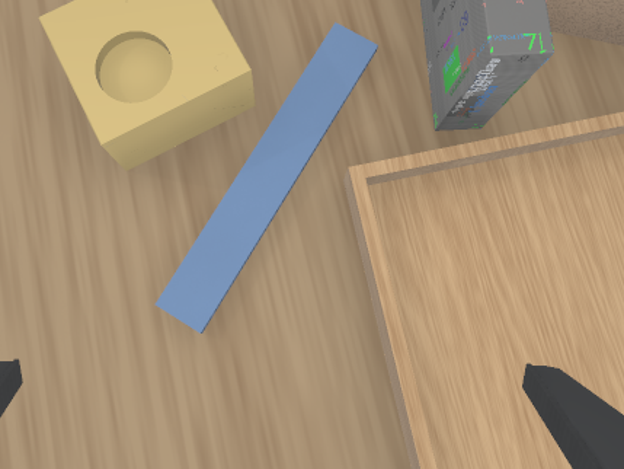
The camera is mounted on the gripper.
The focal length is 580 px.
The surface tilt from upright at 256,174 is 90°.
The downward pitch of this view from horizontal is 80°.
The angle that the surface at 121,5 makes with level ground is 0°.
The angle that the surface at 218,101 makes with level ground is 90°.
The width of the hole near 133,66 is 3.3 cm.
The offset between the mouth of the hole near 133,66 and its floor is 0.7 cm.
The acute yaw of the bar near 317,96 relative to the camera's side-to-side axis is 59°.
